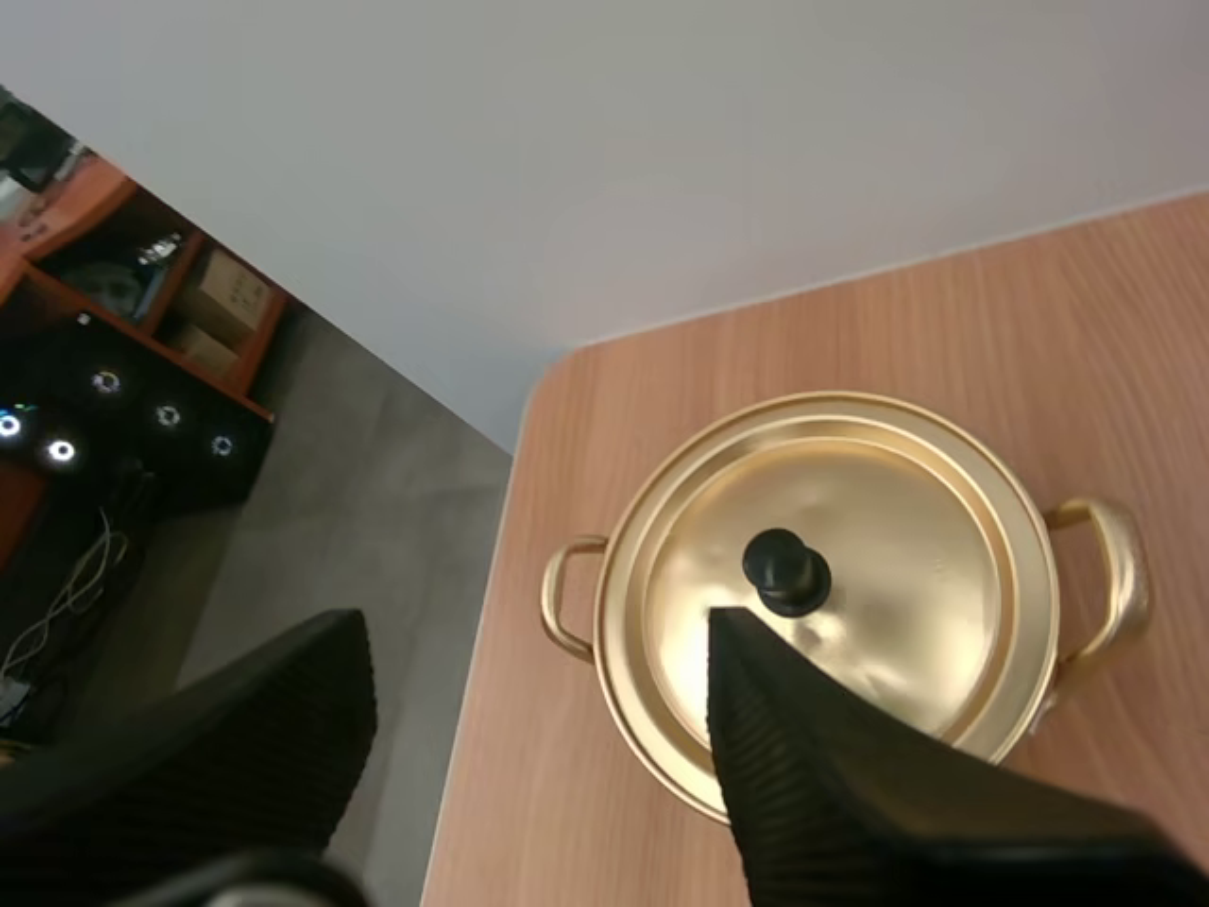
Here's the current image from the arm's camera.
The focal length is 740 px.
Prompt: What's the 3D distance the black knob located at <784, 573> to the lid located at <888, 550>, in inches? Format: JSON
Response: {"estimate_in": 1.6}

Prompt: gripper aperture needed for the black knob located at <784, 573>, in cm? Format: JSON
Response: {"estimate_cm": 3.4}

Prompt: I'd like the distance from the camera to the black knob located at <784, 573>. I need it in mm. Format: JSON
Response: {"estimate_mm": 247}

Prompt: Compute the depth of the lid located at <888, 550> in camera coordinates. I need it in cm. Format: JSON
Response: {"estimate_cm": 25.8}

